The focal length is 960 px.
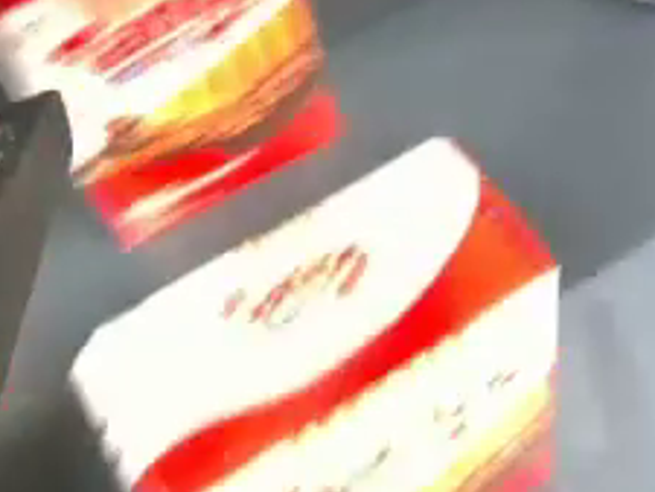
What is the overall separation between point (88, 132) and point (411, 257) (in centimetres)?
17.3

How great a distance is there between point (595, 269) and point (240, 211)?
147 mm

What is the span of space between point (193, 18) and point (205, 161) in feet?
0.24

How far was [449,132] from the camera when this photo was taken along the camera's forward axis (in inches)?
16.15

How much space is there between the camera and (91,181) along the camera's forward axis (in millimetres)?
368

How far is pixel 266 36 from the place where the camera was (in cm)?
35.4

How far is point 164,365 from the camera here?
0.694ft

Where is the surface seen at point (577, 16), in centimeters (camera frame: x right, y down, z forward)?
(11.5, -10.6, 43.2)

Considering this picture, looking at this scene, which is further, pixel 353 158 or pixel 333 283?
pixel 353 158

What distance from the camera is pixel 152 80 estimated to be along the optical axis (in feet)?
1.13

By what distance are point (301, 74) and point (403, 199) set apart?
0.17 metres

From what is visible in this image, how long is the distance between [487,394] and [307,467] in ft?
0.17

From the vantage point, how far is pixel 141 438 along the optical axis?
0.20 meters

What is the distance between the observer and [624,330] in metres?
0.35

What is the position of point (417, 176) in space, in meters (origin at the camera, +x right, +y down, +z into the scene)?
(0.022, -0.017, 0.229)

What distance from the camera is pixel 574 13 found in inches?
17.04

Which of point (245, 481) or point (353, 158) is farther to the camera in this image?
point (353, 158)

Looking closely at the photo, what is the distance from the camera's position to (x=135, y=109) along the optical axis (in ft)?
1.15

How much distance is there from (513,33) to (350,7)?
0.248 feet

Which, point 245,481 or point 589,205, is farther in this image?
point 589,205

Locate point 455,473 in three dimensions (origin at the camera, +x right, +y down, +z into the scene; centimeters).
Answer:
(3.6, 6.2, 26.9)
